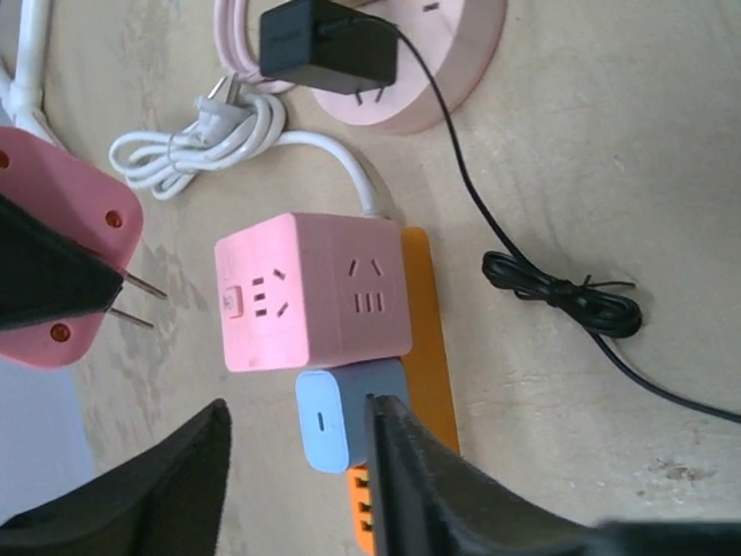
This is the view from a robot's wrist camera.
(1) Viewing this photo the right way up, on which side of the pink round disc does the black plug adapter appear: right or left?
[A] left [B] right
Solution: [A] left
(2) Which way in the image should the pink round disc be dragged so it ends up nearer the pink cube socket, left or right?
[A] right [B] left
Solution: [B] left
